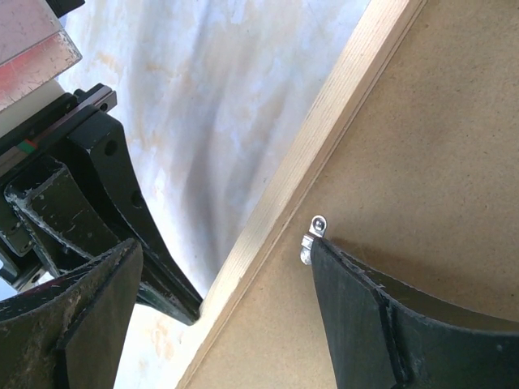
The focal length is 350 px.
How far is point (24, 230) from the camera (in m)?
0.151
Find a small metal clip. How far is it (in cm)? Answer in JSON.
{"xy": [318, 224], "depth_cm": 15.6}
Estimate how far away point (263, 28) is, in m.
0.190
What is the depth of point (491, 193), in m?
0.114
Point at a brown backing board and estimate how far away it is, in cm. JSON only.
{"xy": [444, 190], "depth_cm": 12.3}
